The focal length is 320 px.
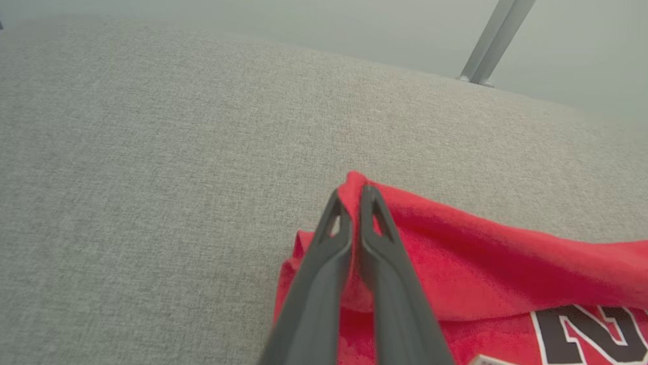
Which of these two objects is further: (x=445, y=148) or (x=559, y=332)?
(x=445, y=148)

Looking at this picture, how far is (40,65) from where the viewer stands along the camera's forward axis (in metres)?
0.254

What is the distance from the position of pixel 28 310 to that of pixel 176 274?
61 mm

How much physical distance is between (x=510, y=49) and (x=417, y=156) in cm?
56.4

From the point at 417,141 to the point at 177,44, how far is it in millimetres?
243

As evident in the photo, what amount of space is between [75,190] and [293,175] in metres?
0.121

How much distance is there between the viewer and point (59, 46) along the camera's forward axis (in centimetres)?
27.8

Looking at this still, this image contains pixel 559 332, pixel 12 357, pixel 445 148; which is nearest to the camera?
pixel 12 357

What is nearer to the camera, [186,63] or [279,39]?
[186,63]

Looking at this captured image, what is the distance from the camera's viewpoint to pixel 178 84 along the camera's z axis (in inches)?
10.12

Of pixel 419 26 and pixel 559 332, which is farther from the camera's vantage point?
pixel 419 26

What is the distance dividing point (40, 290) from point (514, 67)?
80.8 centimetres

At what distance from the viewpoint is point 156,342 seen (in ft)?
0.457

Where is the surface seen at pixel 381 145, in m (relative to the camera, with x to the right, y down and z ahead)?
(0.045, -0.029, 0.244)

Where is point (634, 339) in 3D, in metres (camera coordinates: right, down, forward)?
(0.185, 0.094, 0.168)

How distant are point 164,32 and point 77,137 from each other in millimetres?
166

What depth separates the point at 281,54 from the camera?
0.327 meters

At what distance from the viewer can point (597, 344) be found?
16.2cm

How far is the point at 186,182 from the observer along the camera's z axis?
19.3 centimetres

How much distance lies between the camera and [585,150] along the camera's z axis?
0.993 ft

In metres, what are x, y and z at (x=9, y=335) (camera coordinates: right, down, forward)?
(-0.132, 0.064, 0.133)

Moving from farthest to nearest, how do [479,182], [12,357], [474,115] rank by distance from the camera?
[474,115], [479,182], [12,357]

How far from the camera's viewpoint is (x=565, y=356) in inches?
6.15
